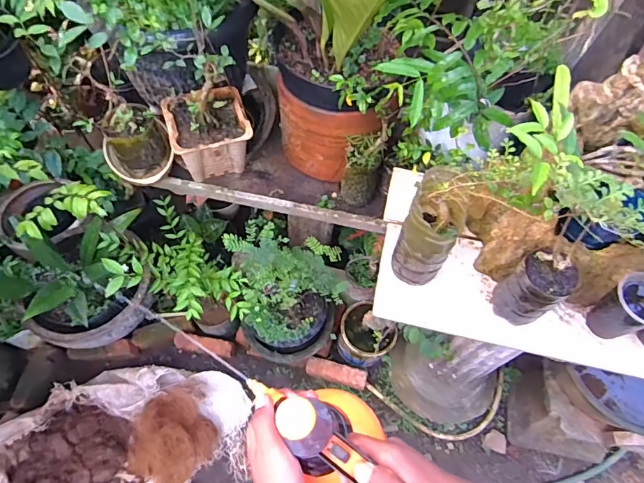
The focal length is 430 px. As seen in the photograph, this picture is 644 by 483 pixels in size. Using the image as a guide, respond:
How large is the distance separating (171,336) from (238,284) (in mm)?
480

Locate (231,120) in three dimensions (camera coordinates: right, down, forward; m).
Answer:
(-0.210, -0.279, 0.980)

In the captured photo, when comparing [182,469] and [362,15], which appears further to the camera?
[182,469]

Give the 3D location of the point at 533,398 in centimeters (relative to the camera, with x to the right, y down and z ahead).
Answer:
(67.6, 50.4, 137.3)

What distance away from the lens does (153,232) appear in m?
1.287

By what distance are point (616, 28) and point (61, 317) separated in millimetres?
1493

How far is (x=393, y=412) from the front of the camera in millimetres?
1396

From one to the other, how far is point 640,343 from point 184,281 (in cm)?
95.1

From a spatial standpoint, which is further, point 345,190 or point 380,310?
point 345,190

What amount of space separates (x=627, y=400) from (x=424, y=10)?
0.976 metres

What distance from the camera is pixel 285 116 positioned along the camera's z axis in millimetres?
1056

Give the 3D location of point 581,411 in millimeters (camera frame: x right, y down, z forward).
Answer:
(681, 446, 1128)

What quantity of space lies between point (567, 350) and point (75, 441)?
4.476ft

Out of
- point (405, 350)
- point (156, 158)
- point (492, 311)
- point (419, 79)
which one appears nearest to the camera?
point (419, 79)

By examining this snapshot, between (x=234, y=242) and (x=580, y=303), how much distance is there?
2.572 ft

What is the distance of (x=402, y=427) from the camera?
4.523 ft

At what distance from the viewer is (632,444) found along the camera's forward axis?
1.052 m

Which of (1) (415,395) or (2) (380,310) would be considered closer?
(2) (380,310)

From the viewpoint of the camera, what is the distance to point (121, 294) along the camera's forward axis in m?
1.224

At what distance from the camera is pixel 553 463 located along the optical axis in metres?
1.335

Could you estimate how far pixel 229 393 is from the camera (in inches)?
55.23

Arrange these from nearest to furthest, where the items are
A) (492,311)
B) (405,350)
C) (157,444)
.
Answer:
(492,311) < (157,444) < (405,350)

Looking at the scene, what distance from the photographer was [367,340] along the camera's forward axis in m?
1.344
